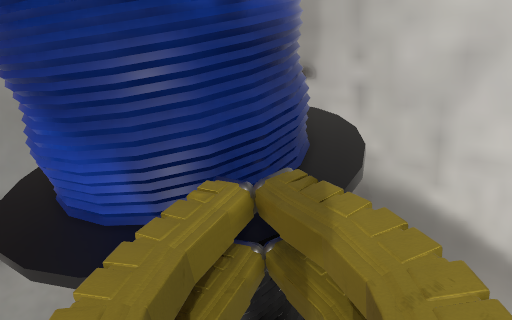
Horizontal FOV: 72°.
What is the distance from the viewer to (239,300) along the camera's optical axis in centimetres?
12.6

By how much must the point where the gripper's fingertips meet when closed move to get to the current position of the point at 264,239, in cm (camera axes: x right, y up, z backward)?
(0.2, -0.9, -0.9)

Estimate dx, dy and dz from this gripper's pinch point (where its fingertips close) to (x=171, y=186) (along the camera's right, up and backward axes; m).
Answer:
(-0.042, 0.013, -0.026)

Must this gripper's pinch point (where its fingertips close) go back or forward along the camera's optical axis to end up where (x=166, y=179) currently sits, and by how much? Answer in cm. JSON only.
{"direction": "forward", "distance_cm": 2.5}

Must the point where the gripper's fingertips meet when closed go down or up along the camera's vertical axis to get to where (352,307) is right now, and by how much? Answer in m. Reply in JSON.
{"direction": "down", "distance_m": 0.020}

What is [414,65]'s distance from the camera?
0.32 m

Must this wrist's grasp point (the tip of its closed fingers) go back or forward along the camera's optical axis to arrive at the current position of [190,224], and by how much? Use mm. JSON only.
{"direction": "back", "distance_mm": 34}

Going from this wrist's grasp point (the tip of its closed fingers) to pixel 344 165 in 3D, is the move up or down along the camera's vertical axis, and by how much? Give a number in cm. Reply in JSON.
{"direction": "up", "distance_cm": 2.3}

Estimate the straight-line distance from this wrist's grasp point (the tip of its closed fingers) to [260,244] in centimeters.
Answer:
1.4

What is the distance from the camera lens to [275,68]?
184 millimetres

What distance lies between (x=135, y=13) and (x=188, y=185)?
0.08m

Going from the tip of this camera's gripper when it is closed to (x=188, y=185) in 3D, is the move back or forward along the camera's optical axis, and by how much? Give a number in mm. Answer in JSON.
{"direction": "forward", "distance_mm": 30}

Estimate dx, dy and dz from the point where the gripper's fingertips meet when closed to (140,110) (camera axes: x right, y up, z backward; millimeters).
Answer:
(-52, 48, -11)

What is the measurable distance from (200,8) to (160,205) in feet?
0.31

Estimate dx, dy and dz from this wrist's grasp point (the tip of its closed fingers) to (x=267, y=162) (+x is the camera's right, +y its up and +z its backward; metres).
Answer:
(0.005, 0.025, -0.046)

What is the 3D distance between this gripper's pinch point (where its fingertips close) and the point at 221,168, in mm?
41

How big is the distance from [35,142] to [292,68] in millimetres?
143

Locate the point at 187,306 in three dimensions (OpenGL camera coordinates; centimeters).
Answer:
(-2.3, -4.9, -11.8)

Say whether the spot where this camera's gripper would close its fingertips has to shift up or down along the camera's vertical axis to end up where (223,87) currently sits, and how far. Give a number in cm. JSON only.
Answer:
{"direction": "up", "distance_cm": 6.0}

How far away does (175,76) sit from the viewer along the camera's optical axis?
5.99 inches
